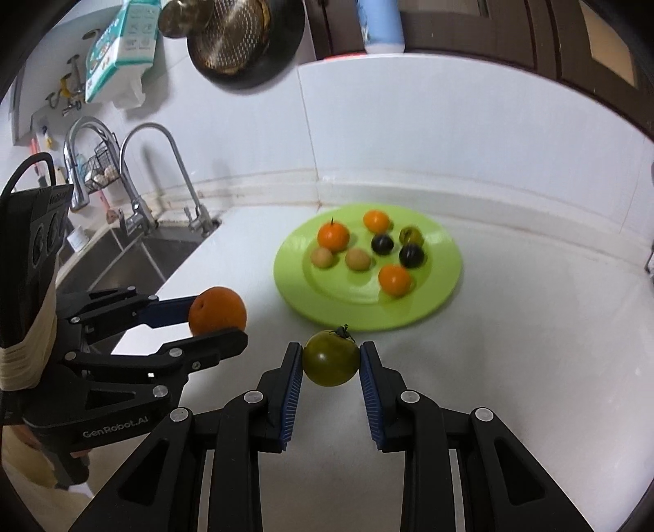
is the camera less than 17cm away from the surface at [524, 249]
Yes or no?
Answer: No
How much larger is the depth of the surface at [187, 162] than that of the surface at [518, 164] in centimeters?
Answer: 21.0
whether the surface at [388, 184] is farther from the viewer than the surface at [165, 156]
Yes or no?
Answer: No
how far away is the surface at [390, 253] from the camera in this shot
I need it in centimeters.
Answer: 30.0
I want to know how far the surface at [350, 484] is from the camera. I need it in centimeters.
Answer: 13.8
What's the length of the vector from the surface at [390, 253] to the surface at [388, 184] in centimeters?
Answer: 12.9
